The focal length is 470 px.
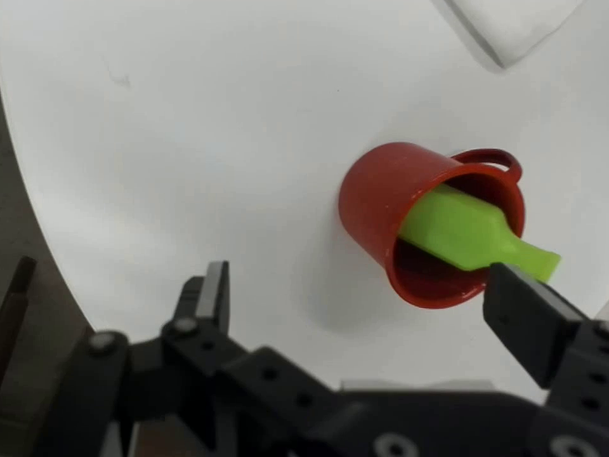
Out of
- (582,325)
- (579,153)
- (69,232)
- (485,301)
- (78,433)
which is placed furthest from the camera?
(579,153)

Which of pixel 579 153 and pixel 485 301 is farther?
pixel 579 153

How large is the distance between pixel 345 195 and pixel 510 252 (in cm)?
10.5

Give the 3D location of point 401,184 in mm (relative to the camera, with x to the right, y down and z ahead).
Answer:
(53, -25, 264)

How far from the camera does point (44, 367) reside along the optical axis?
1.151 metres

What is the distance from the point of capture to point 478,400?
9.7cm

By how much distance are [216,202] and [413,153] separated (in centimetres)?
12.8

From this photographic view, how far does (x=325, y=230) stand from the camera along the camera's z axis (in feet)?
1.094

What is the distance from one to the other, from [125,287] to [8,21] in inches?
6.49

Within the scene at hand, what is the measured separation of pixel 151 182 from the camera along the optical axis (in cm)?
27.9

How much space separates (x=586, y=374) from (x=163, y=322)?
10.77 inches

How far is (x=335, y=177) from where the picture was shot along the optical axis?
31.9 cm

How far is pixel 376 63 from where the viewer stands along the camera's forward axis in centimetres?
29.7

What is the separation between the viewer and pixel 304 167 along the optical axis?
30.9 cm

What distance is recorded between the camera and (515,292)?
0.149m

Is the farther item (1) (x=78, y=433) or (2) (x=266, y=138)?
(2) (x=266, y=138)

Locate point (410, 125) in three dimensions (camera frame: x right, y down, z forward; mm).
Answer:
(71, -70, 323)

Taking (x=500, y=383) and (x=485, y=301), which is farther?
(x=500, y=383)

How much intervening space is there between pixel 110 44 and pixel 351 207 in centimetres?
17.1

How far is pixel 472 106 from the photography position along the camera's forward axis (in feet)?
1.095

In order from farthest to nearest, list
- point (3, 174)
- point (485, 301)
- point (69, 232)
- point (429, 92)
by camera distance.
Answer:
point (3, 174)
point (429, 92)
point (69, 232)
point (485, 301)

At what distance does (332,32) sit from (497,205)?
5.57 inches

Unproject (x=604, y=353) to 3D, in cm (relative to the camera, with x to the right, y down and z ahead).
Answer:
(6.9, 2.9, 11.3)
